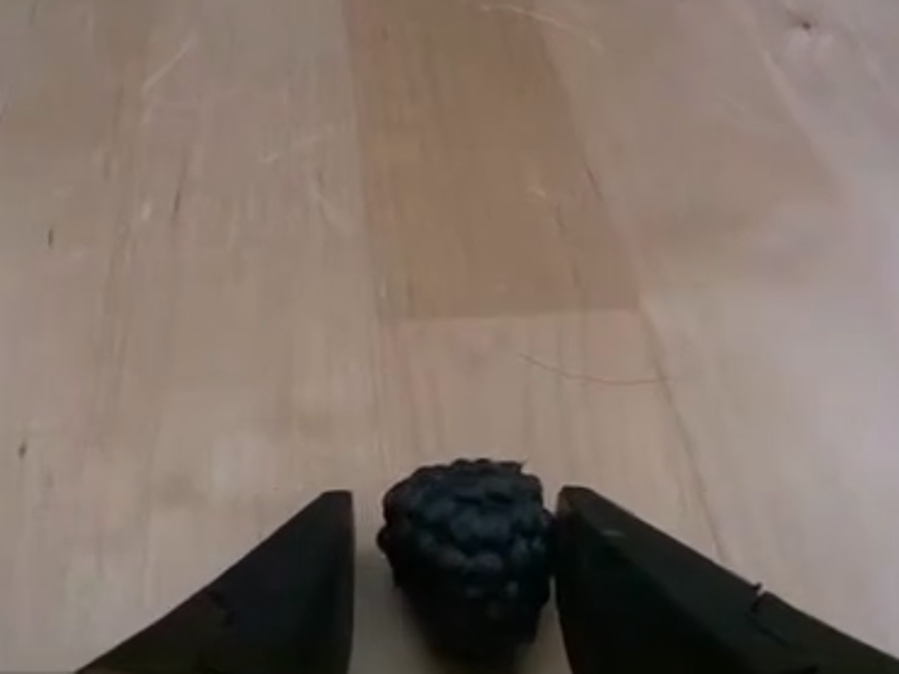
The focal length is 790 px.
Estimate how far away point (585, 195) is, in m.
0.15
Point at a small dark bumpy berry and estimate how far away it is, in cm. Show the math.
Pixel: (464, 534)
Edge pixels: (464, 461), (464, 660)
Apparent size = 660 - 461 = 199 px
True size: about 2.5 cm
Distance from the camera = focal length * true size / apparent size = 790 * 2.5 / 199 = 9.9 cm
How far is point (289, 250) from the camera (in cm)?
14.3
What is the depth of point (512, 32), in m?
0.18
